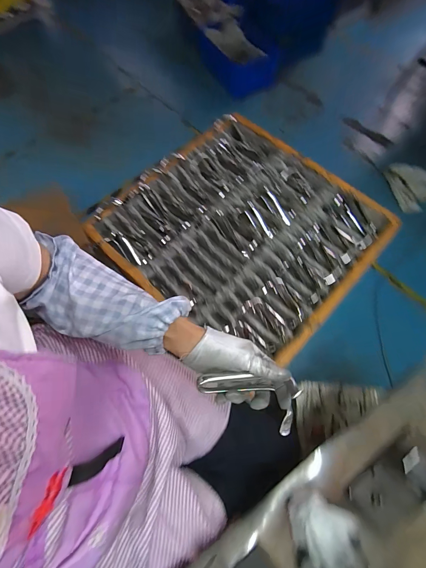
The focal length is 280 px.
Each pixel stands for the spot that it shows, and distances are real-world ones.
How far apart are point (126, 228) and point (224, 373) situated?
1.567ft

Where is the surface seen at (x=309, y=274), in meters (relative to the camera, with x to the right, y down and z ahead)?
(0.228, -0.024, 0.660)

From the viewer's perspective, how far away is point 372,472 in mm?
367

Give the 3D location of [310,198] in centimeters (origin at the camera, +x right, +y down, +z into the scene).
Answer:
(25.4, -22.4, 73.0)

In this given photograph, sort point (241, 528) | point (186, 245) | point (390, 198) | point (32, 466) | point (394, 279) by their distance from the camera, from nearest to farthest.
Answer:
1. point (32, 466)
2. point (241, 528)
3. point (186, 245)
4. point (394, 279)
5. point (390, 198)

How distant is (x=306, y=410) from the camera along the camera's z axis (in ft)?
2.592

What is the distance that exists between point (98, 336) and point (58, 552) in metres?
0.238

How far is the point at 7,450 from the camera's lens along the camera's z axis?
209 mm

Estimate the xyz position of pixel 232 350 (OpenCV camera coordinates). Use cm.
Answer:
(2.3, 8.0, 33.7)

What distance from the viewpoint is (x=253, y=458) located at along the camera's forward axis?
517 mm

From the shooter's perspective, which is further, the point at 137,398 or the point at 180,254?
the point at 180,254

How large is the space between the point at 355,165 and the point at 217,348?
175.0 centimetres

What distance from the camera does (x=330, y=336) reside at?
1.298m

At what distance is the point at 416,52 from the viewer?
1886 mm

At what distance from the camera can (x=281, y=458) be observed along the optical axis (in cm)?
51.2

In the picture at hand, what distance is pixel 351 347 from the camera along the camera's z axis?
4.103 ft

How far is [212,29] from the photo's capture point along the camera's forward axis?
78.08 inches

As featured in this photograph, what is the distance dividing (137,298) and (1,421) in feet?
0.627

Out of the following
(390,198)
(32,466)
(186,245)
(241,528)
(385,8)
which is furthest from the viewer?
(385,8)

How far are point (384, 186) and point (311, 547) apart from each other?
1874mm

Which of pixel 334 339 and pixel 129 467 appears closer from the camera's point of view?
pixel 129 467

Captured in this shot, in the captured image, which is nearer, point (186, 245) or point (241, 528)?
point (241, 528)

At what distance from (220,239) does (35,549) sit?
1.922 feet
